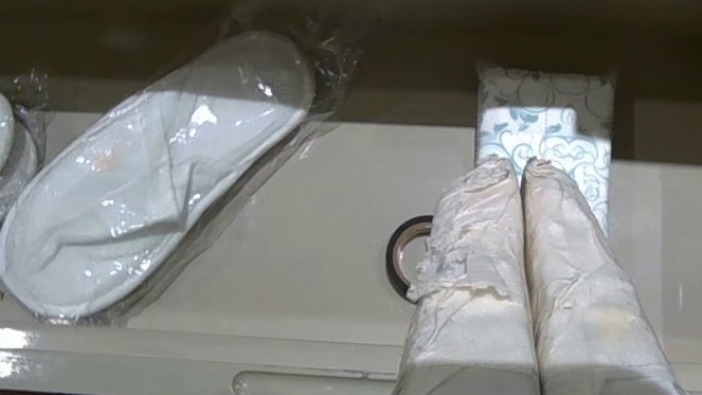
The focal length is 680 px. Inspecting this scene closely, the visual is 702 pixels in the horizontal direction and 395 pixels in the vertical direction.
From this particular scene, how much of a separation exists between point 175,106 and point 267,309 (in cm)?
16.8

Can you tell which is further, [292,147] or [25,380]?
[292,147]

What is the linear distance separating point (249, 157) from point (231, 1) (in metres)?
0.122

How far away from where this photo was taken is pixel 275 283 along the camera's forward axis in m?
0.532

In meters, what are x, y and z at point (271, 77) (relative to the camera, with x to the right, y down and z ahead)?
(-0.058, -0.092, 0.552)

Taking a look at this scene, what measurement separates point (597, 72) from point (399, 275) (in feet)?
0.722

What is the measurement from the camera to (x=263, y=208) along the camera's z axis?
55.1cm

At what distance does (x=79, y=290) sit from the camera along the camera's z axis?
51.8 cm

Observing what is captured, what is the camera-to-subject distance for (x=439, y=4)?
52.5 centimetres

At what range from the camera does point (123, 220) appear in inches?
20.42

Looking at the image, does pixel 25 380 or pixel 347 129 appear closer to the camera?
pixel 25 380

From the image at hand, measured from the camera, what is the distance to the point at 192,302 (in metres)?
0.538

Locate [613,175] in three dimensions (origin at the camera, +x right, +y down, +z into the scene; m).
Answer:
(0.204, -0.018, 0.508)

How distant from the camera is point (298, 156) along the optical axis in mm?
559

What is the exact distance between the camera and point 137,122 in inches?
21.44

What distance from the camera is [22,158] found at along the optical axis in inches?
22.29

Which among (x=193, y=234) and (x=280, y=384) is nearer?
(x=280, y=384)

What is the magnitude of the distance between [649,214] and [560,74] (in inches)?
4.99

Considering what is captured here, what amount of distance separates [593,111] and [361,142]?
18.2 centimetres

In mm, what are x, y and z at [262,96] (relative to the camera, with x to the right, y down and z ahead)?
(-65, -77, 548)

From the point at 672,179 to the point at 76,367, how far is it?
0.419 m
